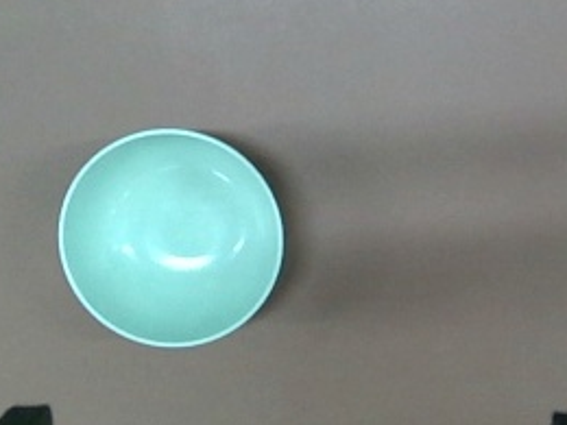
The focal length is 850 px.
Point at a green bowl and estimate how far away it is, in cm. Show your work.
Pixel: (169, 219)
Edge pixels: (59, 237), (282, 237)
Apparent size = 282 - 59 = 223 px
Real size ≈ 13.8 cm
Distance from the camera = focal length * real size / apparent size = 850 * 13.8 / 223 = 52.6 cm
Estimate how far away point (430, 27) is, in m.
0.541
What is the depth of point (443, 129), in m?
0.549
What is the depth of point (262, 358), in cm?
57.4
